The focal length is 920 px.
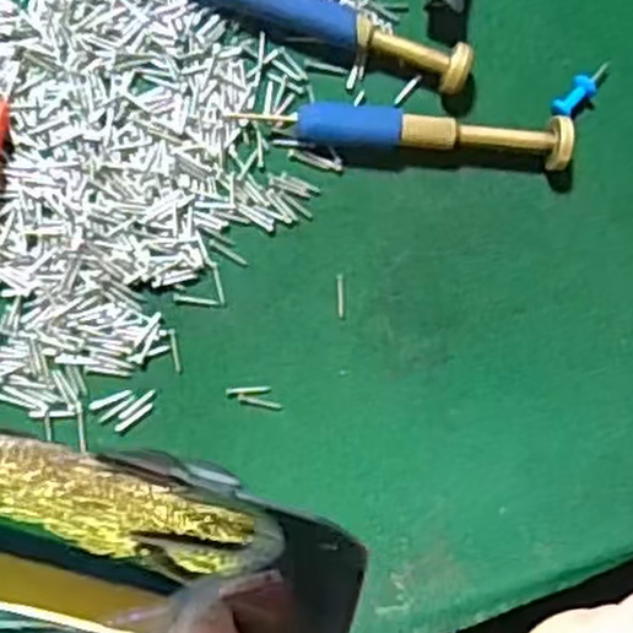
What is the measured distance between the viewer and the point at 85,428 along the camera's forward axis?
253mm

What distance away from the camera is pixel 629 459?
268 millimetres

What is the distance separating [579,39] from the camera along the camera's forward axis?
28.0 cm

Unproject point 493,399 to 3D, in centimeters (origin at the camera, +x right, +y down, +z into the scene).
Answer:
(5.2, 2.4, 26.5)

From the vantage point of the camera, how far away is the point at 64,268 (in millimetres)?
253

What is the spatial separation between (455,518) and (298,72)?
137mm

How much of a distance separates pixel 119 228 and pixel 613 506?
0.163 meters

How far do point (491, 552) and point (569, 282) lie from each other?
3.24 inches

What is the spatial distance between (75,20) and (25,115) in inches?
1.21

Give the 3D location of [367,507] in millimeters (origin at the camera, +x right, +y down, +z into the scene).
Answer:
(15, 54, 260)

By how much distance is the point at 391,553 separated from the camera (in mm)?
259

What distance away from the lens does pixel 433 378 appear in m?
0.264

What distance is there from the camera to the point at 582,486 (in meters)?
0.265

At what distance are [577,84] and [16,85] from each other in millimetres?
162

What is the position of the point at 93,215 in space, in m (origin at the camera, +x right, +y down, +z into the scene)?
(-0.061, -0.028, 0.256)

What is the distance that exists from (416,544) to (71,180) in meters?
0.140

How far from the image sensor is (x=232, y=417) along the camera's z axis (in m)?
0.257

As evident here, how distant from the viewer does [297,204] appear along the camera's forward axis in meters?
0.265
